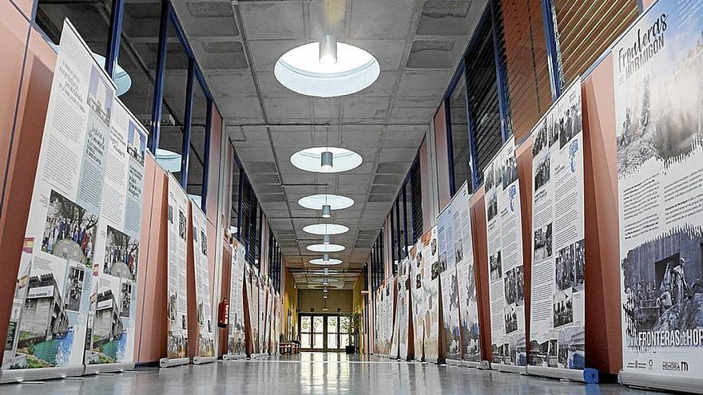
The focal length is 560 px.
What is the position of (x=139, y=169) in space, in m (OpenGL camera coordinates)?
(-2.02, 0.27, -5.37)

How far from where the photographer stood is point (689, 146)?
257cm

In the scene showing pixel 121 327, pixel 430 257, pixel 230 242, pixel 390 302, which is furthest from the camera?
pixel 390 302

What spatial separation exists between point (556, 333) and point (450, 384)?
1.01 m

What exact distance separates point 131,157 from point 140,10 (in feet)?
8.02

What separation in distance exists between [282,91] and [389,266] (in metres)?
8.10

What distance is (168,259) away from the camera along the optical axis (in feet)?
20.4

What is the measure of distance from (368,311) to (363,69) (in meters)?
15.0

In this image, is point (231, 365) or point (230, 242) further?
point (230, 242)

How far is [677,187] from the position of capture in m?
2.64

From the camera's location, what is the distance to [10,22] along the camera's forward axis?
3.41 m

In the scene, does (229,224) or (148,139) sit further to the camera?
(229,224)

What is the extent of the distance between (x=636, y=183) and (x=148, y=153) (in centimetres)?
473

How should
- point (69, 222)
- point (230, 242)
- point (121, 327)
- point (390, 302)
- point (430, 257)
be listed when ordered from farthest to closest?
point (390, 302), point (230, 242), point (430, 257), point (121, 327), point (69, 222)

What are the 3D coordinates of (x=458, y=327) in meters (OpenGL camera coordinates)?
(1.34, -1.62, -7.01)

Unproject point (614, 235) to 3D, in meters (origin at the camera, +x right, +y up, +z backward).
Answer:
(1.65, -0.24, -3.53)

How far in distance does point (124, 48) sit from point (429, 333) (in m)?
6.05

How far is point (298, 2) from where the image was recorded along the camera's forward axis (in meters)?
6.51

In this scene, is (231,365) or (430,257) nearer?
(231,365)

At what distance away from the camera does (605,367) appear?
3.59 metres

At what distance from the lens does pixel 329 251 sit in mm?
21359

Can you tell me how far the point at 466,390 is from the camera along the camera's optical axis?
9.25 ft

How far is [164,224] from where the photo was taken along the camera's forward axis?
648 cm
